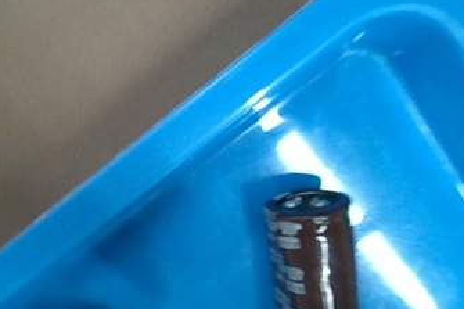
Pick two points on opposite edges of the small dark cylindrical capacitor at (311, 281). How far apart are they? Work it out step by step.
Real span ≈ 2.7 cm
Endpoints: (274, 285), (354, 278)
Span in pixels = √((354 - 274)² + (285 - 278)²) = 80 px
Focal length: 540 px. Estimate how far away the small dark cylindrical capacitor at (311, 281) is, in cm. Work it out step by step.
Depth = focal length × real span / span in pixels = 540 × 2.7 / 80 = 18.2 cm
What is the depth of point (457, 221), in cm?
20.3
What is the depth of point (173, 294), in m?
0.211
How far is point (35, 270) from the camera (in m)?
0.173
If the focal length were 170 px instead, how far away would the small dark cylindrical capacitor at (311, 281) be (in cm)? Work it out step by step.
Depth = focal length × real span / span in pixels = 170 × 2.7 / 80 = 5.7 cm
